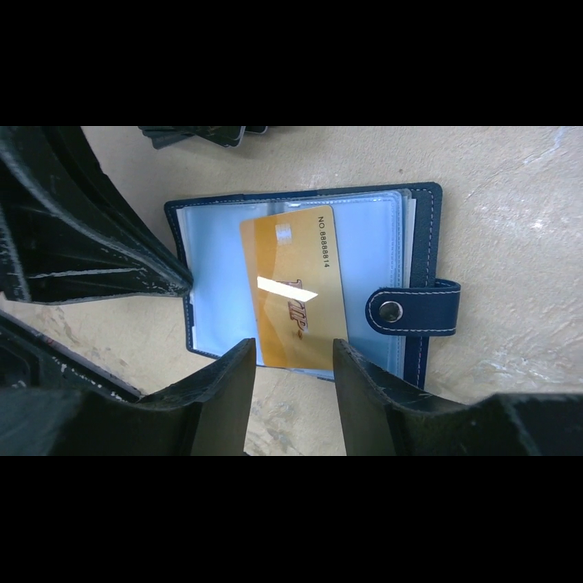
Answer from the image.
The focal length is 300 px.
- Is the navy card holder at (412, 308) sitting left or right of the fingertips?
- Right
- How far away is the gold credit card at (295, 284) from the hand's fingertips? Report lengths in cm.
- Approx. 3.5 centimeters
